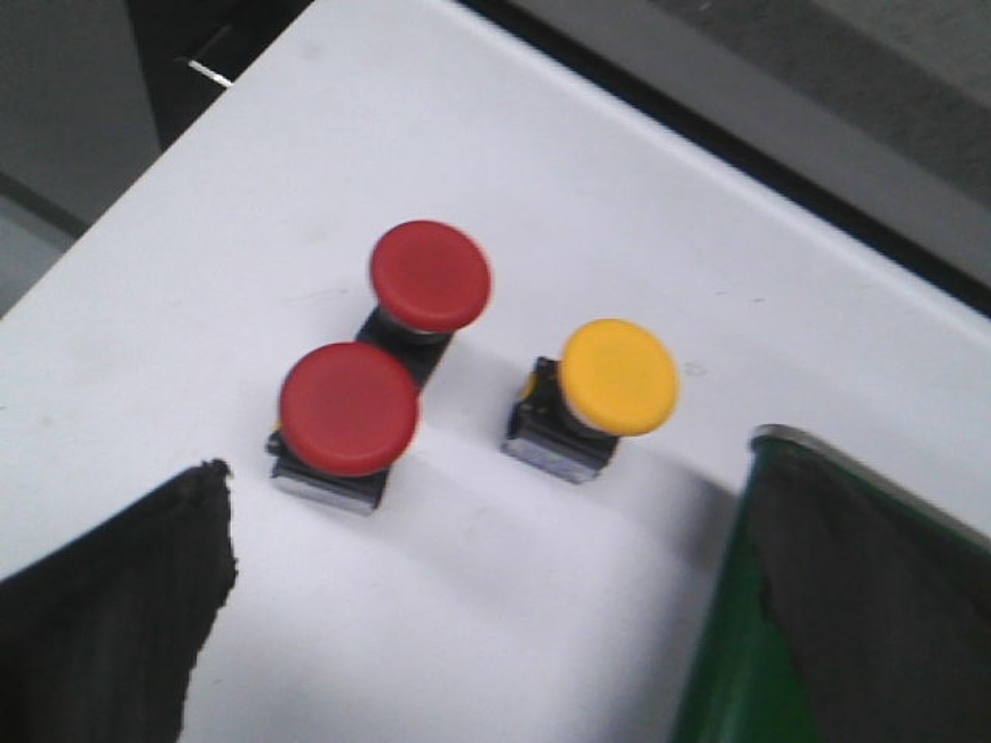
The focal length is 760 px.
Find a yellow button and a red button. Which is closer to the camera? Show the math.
Yellow button: at (617, 372), depth ~ 23.4 cm
Red button: at (349, 406), depth ~ 20.9 cm
Comparison: 20.9 < 23.4
Closer to the camera: red button
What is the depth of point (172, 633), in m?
0.085
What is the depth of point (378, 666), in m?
0.253
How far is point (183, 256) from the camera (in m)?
0.293
